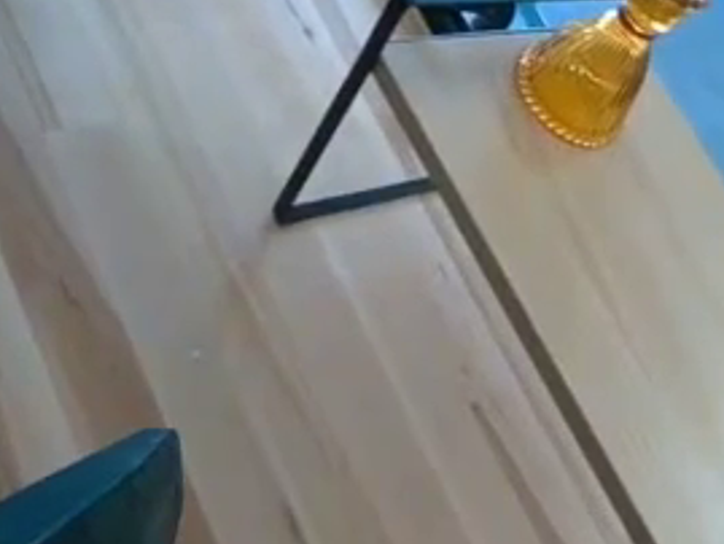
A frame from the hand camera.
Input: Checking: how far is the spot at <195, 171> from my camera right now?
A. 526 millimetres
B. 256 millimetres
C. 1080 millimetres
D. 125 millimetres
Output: A
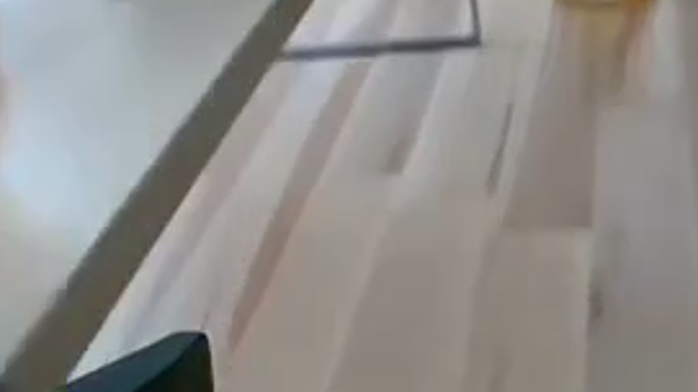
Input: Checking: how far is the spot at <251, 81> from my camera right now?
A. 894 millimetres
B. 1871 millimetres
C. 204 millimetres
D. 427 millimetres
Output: C
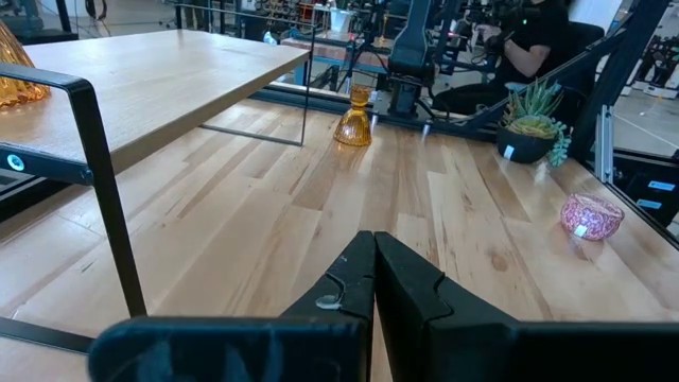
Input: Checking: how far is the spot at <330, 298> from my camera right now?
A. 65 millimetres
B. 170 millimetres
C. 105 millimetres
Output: A
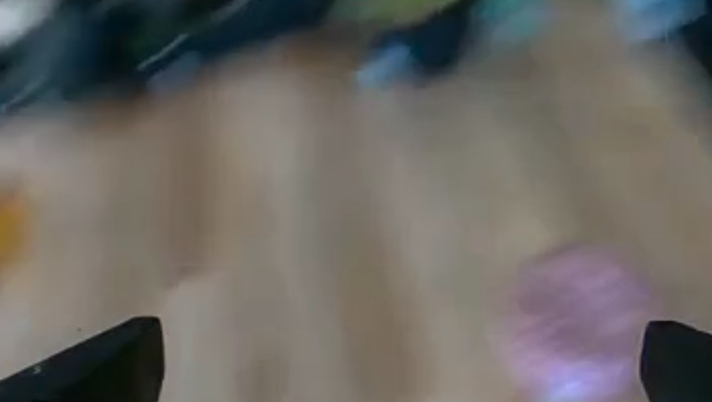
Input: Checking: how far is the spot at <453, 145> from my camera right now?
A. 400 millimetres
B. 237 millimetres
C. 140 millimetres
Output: A
